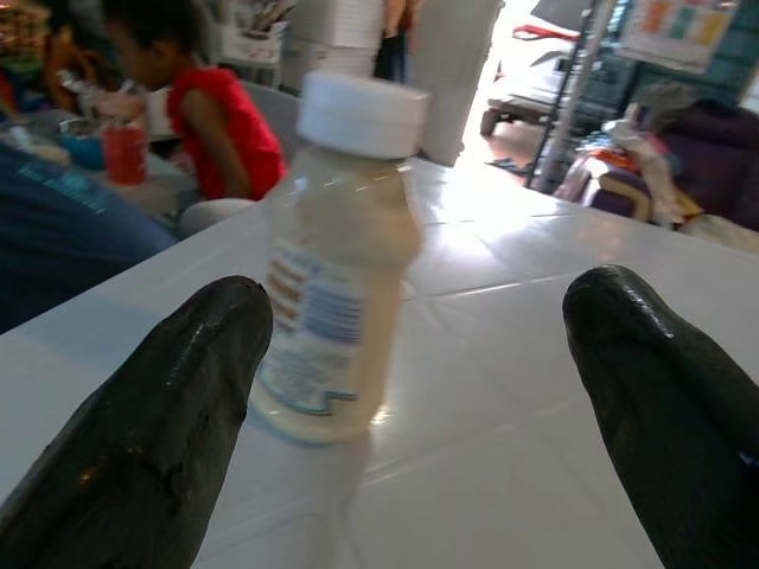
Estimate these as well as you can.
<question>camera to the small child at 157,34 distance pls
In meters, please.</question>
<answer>0.878 meters.</answer>
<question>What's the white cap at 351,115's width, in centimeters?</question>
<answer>2.2 centimeters.</answer>
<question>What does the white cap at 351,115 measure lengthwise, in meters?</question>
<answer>0.039 meters.</answer>
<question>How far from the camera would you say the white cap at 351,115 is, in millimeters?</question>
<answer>147 millimeters.</answer>
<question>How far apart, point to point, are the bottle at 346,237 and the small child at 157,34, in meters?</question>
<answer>0.931 meters.</answer>
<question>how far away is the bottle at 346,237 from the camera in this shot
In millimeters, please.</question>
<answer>160 millimeters.</answer>
